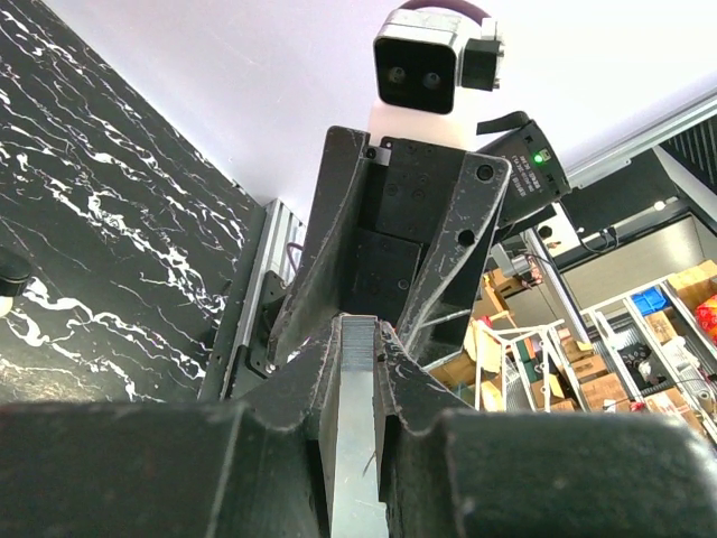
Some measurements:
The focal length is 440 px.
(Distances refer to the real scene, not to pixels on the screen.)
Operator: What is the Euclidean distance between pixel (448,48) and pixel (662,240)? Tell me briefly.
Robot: Straight-line distance, pixel (448,48) to pixel (662,240): 4313mm.
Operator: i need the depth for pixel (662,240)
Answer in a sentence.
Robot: Pixel (662,240) is at a depth of 3681mm.
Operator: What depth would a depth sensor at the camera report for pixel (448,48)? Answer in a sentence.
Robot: Looking through the camera, pixel (448,48) is about 197mm away.
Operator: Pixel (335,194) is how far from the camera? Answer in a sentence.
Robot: The distance from the camera to pixel (335,194) is 216mm.
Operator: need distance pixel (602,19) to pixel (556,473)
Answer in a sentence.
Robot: The segment joining pixel (602,19) and pixel (556,473) has a length of 845mm.
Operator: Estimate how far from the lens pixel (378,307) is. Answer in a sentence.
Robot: Along the camera's viewing axis, pixel (378,307) is 245mm out.
